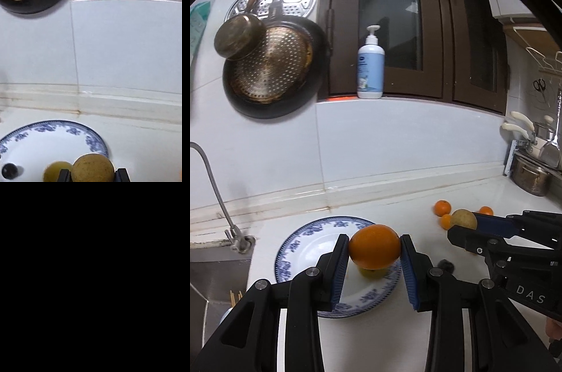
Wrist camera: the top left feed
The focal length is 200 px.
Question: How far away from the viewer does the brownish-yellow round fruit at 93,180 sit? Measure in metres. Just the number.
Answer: 0.101

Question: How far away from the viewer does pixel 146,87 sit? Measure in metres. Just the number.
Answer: 0.399

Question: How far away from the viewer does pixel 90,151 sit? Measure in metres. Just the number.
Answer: 0.325

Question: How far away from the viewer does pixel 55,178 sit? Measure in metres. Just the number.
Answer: 0.236

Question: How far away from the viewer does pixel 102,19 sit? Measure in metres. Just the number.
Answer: 0.362

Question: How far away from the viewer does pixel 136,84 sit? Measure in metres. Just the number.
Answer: 0.403

